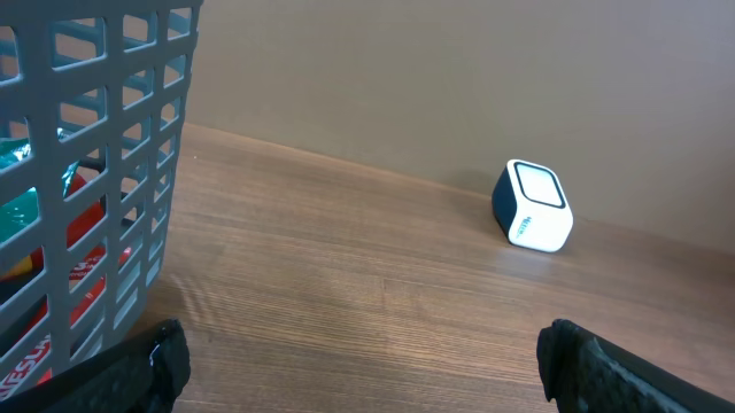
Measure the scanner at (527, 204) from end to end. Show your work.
Physical size ≈ 12.2 cm
Edge pixels: (491, 196), (572, 216)
Apparent size = sqrt((572 - 491)^2 + (216 - 196)^2) = 83 px
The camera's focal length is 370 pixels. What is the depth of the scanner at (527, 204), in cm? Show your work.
Distance = focal length * physical size / apparent size = 370 * 12.2 / 83 = 54.4 cm
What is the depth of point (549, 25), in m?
0.528
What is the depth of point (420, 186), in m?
0.623
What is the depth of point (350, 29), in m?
0.530
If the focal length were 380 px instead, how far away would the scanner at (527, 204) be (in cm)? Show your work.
Distance = focal length * physical size / apparent size = 380 * 12.2 / 83 = 55.9 cm
